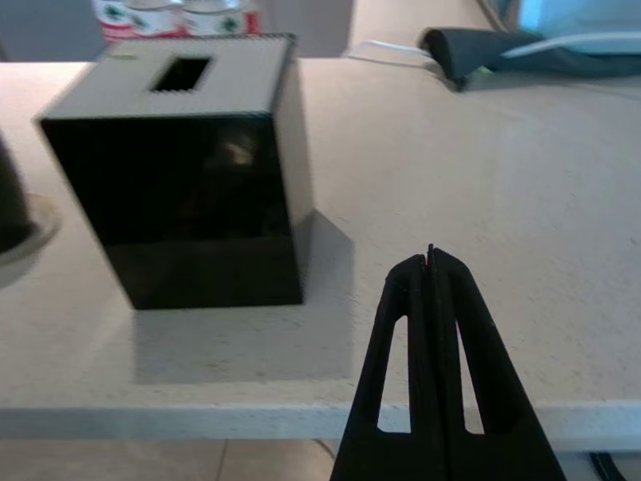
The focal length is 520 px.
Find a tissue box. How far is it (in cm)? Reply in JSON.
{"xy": [176, 126], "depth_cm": 27.8}
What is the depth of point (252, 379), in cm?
33.3
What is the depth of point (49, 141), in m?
0.28
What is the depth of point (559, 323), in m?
0.36
